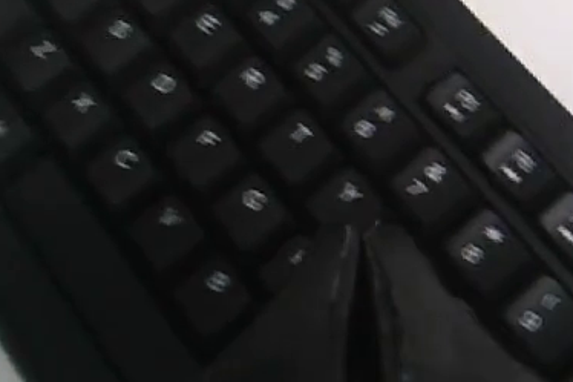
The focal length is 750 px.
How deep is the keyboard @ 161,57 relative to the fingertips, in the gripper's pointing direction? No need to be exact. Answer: 9 centimeters
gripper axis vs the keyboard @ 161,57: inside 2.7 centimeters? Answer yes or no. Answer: No
